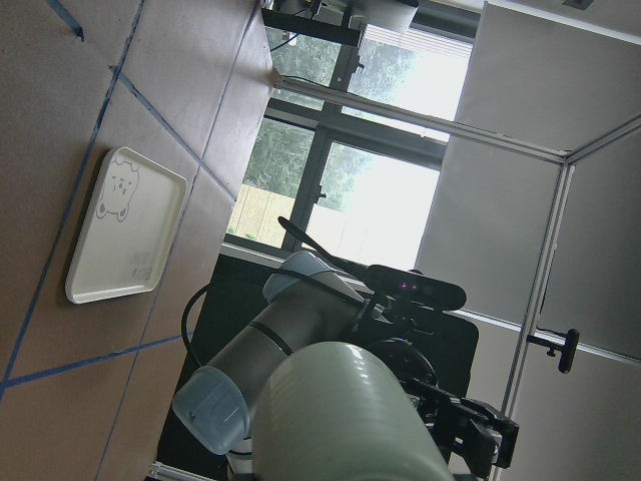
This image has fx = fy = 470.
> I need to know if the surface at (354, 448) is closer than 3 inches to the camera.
No
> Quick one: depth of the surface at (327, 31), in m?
1.169 metres
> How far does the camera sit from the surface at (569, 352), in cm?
127.4 centimetres
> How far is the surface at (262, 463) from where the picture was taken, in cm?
13.4 centimetres
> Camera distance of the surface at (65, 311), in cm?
62.0 centimetres
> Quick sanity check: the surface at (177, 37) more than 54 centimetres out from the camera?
Yes
